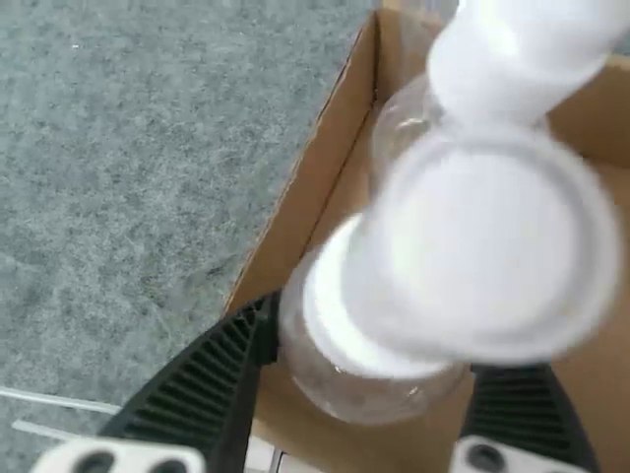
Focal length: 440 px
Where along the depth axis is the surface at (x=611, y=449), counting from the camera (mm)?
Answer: 158 millimeters
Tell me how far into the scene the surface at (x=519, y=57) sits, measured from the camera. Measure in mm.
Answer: 74 millimeters
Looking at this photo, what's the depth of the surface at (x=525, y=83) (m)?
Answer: 0.076 meters
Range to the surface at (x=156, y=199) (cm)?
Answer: 22.3 centimeters
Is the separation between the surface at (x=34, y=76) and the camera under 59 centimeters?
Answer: yes
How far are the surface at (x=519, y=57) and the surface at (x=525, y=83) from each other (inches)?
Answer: 0.2 inches
